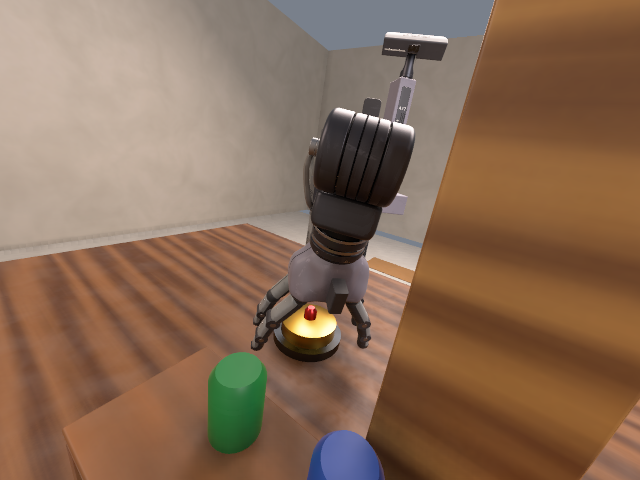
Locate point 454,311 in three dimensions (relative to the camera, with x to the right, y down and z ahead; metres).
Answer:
(0.063, 0.033, 0.116)

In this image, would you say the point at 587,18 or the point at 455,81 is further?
the point at 455,81

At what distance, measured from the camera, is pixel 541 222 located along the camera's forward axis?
0.094 m

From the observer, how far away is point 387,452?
0.500 feet

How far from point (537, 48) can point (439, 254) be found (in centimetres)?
8.1

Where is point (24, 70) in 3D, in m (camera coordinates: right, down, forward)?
(-2.106, -1.208, 1.777)

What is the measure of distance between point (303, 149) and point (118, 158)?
281.9 cm

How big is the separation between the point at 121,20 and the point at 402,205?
283.0 centimetres

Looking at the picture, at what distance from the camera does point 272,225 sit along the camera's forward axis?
12.111 feet

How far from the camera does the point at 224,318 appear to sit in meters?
0.425

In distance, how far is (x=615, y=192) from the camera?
3.23 inches

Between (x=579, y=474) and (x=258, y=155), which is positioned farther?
(x=258, y=155)

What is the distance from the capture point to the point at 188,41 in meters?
2.550

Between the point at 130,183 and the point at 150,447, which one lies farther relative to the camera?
the point at 130,183

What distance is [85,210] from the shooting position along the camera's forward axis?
7.464ft

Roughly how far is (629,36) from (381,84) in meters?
4.595

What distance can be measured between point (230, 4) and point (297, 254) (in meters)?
3.765

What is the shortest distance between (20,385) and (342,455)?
0.374 m

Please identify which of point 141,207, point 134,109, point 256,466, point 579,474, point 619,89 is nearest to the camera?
point 619,89

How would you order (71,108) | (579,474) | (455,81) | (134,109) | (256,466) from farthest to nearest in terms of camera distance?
(455,81), (134,109), (71,108), (256,466), (579,474)

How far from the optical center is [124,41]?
7.084 ft

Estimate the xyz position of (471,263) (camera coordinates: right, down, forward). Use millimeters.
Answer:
(66, 10, 109)

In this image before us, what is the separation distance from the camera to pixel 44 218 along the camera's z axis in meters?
2.075
